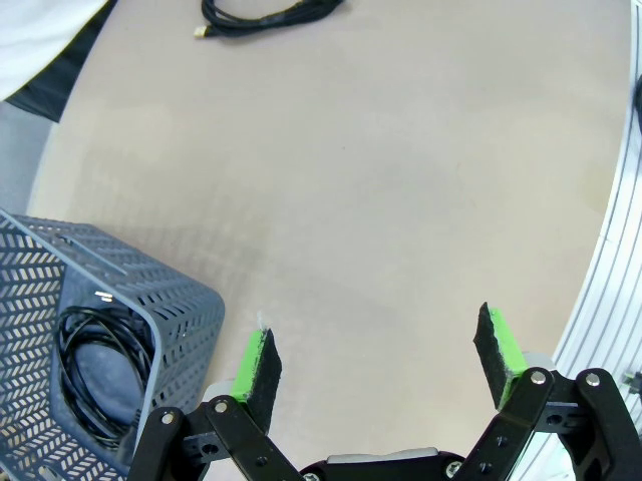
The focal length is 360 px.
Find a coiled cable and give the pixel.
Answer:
(95, 376)

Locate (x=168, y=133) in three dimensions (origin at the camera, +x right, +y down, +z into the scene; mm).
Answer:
(-152, -111, 325)

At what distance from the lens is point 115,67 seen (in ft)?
1.094

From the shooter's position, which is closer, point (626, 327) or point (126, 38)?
point (626, 327)

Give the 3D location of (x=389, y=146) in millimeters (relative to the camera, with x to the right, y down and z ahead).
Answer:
(58, -84, 298)

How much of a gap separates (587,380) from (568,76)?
12.96 inches

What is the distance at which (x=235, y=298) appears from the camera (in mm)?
318

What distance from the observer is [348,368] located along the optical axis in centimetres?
30.6

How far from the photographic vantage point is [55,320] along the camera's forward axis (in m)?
0.343

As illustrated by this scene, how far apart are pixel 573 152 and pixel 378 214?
20.0 cm

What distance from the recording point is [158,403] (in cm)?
21.2

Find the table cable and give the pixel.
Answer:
(271,11)

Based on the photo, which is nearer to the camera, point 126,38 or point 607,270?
point 607,270

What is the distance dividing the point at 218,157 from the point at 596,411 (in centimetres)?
32.5

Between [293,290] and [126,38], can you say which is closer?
[293,290]

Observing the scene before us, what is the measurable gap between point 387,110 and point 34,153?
0.430 metres

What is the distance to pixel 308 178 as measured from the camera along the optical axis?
30.8cm

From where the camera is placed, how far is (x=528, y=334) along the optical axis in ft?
0.937

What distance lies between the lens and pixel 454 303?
0.965 feet
